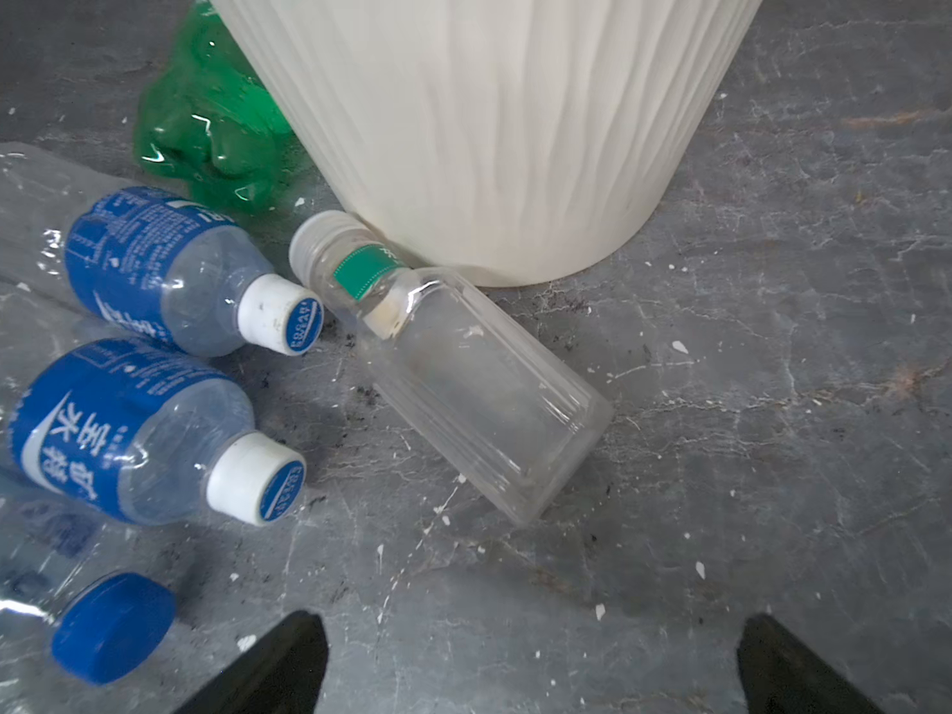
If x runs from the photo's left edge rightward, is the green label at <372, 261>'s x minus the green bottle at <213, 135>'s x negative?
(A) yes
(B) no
(B)
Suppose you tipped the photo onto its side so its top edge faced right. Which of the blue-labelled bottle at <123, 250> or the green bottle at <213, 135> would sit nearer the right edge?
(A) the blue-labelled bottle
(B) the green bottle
(B)
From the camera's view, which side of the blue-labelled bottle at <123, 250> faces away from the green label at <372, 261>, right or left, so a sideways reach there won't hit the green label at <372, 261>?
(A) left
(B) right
(A)
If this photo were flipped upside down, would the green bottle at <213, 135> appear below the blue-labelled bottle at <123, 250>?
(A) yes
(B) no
(A)
